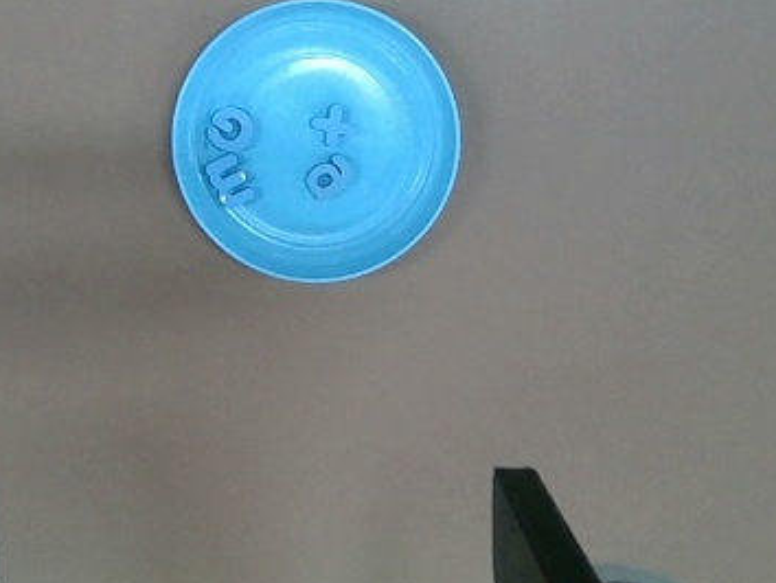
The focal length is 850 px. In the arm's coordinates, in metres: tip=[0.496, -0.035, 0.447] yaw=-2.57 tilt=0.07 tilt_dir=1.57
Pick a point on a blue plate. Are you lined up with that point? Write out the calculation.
Blue plate: pixel (316, 123)
Going straight down, the gripper lands at: (301, 150)
Gap right in the picture: about 0.011 m
Gap up in the picture: about 0.018 m
Picture right, in the arm's axes = (cos(yaw), sin(yaw)) = (cos(-2.57), sin(-2.57)) = (-0.841, -0.541)
Picture up, in the arm's axes = (-sin(yaw), cos(yaw)) = (0.541, -0.841)
Move = gap right * picture right + gap up * picture up = 0.011 * (-0.841, -0.541) + 0.018 * (0.541, -0.841) = (0.000, -0.021) m
Goal = tip + move = (0.496, -0.035) + (0.000, -0.021) = (0.496, -0.056) m
Length of the move = sqrt(0.000^2 + (-0.021)^2) = 0.021 m
Lined up (within 0.02 m)? 0.021 >= 0.02, so no
